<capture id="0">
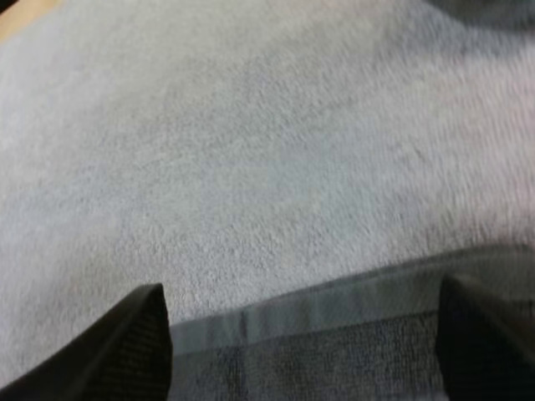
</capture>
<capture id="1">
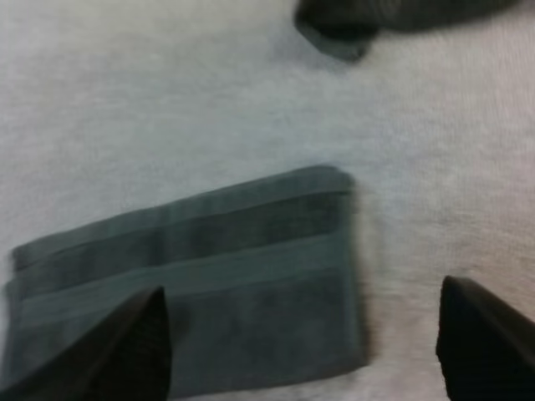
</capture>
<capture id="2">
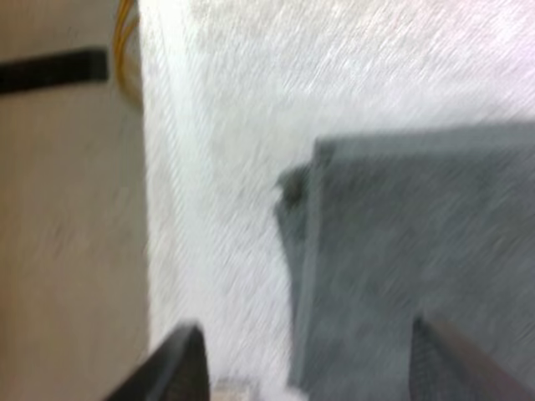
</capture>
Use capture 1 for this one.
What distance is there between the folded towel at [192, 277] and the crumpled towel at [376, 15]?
22.3 cm.

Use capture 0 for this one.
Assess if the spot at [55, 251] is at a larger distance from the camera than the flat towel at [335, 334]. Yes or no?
Yes.

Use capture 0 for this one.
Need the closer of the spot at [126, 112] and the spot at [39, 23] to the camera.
The spot at [126, 112].

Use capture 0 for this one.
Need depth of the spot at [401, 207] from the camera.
21.8 cm.

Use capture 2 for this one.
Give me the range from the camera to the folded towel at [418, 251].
26.8 cm.

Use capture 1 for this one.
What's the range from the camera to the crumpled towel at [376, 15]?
35.2 cm.

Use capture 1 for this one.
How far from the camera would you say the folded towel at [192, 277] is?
36.6 cm.

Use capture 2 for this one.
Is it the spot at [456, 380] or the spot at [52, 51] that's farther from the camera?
The spot at [52, 51].

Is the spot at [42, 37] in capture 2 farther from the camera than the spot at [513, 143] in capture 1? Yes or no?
Yes.

